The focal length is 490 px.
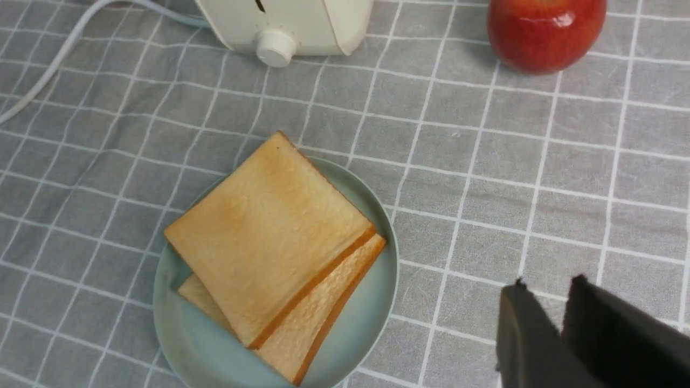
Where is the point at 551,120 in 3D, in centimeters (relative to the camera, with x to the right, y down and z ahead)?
(15.0, -6.3, 37.5)

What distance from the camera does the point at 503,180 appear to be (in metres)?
0.367

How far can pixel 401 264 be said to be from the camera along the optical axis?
36.0 centimetres

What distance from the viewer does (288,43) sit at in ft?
1.297

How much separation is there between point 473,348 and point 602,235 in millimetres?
117

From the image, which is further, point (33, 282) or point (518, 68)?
point (33, 282)

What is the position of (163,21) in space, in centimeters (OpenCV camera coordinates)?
(-19.7, -18.7, 50.4)

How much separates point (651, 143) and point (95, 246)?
45.1 centimetres

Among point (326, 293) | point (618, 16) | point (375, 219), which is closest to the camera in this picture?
point (326, 293)

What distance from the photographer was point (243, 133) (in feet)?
1.428

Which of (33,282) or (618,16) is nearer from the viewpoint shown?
(618,16)

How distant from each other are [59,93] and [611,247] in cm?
52.8

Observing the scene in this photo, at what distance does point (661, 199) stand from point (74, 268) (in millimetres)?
462

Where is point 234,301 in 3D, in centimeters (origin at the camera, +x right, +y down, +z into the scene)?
(-8.4, 6.9, 34.1)

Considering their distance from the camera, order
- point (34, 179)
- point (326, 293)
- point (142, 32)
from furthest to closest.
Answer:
point (142, 32)
point (34, 179)
point (326, 293)

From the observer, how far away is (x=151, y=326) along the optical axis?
0.385m

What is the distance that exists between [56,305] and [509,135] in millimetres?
395

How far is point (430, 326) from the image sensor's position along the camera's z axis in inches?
13.32

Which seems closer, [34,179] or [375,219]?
[375,219]

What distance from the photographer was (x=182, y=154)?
44.1cm

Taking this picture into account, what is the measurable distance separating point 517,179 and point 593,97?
3.47 inches

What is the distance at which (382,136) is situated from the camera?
0.404 meters

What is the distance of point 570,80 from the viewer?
38.4 cm
